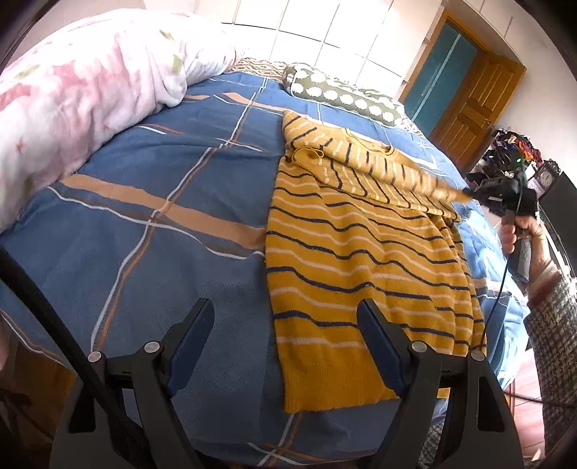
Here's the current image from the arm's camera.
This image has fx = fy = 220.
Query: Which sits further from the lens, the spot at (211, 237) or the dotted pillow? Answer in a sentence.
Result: Given the dotted pillow and the spot at (211, 237), the farther one from the lens is the dotted pillow.
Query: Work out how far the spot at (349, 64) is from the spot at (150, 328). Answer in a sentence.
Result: The spot at (150, 328) lies at a distance from the spot at (349, 64) of about 2.309 m.
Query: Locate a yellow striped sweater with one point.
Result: (346, 260)
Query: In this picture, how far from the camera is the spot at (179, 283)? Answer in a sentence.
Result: The z-distance from the camera to the spot at (179, 283) is 0.168 m.
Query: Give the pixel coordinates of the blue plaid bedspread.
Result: (162, 170)
